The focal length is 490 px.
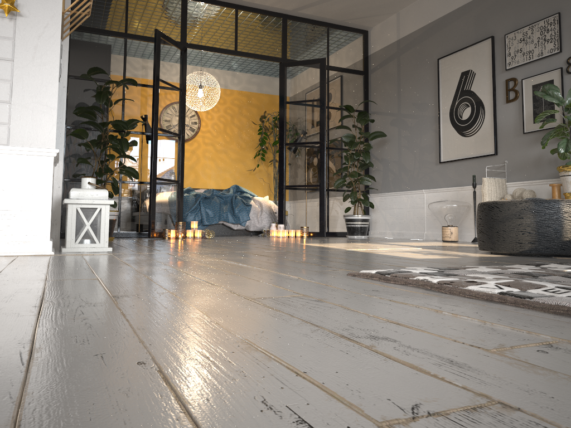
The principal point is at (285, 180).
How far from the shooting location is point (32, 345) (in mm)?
765

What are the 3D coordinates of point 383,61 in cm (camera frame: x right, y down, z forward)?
(136, -164, 683)

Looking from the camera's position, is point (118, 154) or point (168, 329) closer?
point (168, 329)

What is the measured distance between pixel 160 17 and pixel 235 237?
285 centimetres

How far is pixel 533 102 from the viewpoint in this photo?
15.1 ft

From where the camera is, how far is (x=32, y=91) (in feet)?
9.08

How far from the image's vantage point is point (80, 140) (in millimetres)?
5478

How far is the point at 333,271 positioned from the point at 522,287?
2.66 feet

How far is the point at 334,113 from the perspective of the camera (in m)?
6.88

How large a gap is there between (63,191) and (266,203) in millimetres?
2639

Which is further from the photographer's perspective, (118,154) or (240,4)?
(240,4)

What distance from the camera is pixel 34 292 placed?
131 centimetres

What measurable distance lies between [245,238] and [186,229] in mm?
914

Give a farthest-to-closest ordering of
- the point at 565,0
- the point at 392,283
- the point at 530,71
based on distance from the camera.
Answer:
1. the point at 530,71
2. the point at 565,0
3. the point at 392,283

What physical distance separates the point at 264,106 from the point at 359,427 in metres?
9.04

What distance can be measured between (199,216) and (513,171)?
373 centimetres

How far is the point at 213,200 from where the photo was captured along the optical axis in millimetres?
6604

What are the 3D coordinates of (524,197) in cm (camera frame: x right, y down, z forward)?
(216, 15, 446)

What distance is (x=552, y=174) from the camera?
4410 mm

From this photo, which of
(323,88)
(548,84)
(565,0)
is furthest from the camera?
(323,88)

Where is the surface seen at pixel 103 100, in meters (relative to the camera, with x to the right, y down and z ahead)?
(-1.87, -0.82, 5.07)

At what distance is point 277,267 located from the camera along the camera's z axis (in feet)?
6.84

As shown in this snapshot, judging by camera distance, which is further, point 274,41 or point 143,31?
point 274,41
